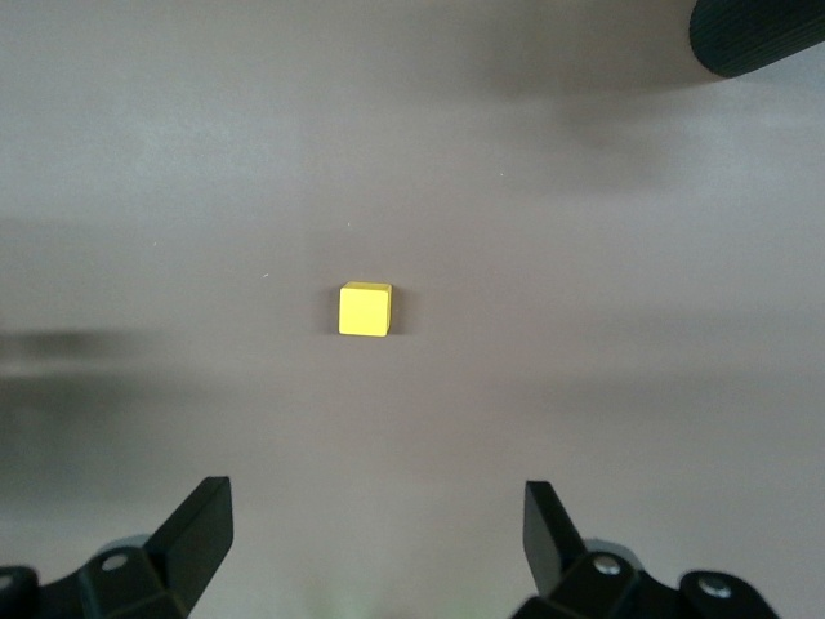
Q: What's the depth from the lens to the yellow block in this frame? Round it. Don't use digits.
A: fifty-two centimetres
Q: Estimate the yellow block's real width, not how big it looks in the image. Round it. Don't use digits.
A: five centimetres
